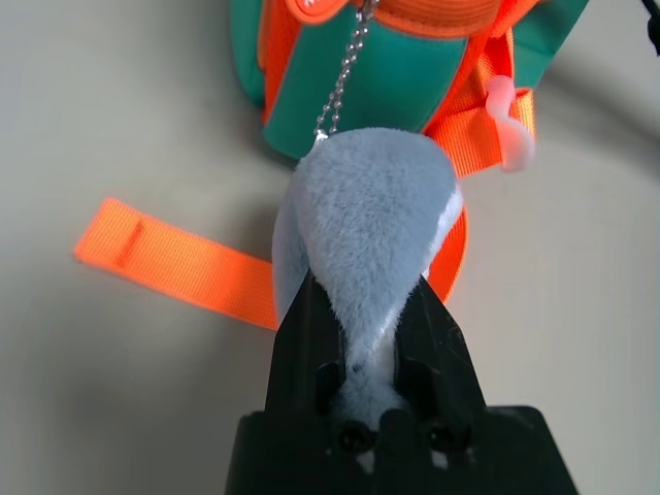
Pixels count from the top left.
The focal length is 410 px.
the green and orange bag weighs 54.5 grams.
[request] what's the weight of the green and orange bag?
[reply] 54.5 grams
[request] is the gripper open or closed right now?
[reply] it's partly closed, with its jaws around something soft.
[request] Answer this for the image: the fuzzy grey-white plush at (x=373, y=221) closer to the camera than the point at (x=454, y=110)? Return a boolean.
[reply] true
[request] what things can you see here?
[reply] a green and orange bag, a grey plush, a ball chain, an orange strap, a pale pink hook and a black gripper
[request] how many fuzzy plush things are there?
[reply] there's just one fuzzy plush thing.
